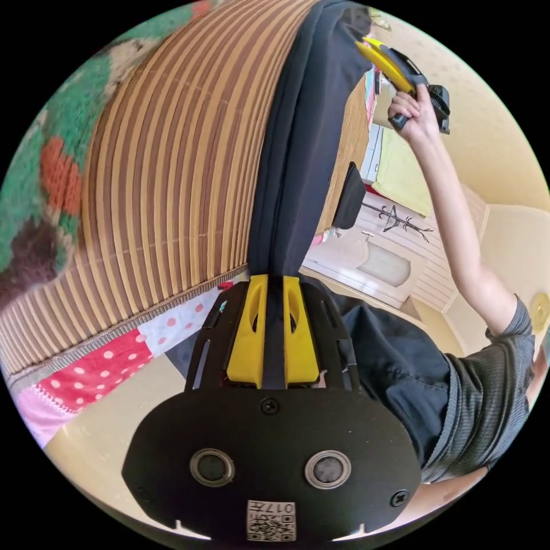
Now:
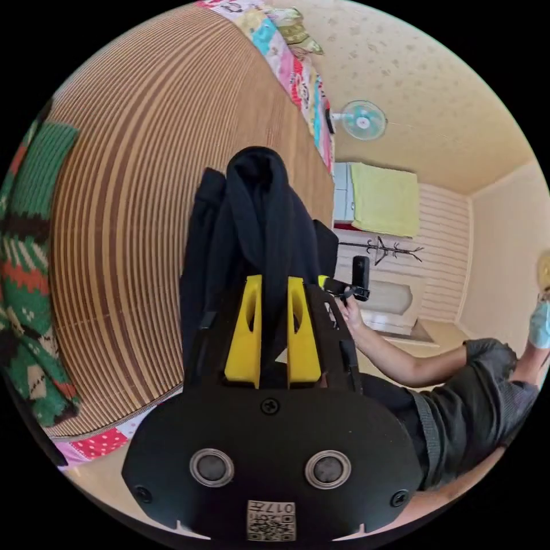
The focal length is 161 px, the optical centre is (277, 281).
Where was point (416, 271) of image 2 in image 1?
[420, 250]
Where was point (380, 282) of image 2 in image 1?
[383, 250]
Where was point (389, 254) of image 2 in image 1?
[399, 225]
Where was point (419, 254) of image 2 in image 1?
[427, 235]
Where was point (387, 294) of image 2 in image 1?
[387, 263]
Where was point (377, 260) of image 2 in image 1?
[386, 227]
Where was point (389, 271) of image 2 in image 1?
[395, 242]
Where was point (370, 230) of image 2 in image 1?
[388, 196]
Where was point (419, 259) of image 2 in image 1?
[426, 240]
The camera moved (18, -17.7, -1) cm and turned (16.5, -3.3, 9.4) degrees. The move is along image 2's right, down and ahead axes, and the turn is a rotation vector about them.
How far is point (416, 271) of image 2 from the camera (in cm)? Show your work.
Match in image 1: (420, 250)
Lens distortion: too large to triangulate
Estimated depth ≈ 203.5 cm
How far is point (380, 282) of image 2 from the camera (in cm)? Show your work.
Match in image 1: (383, 250)
Lens distortion: too large to triangulate
Estimated depth ≈ 236.4 cm
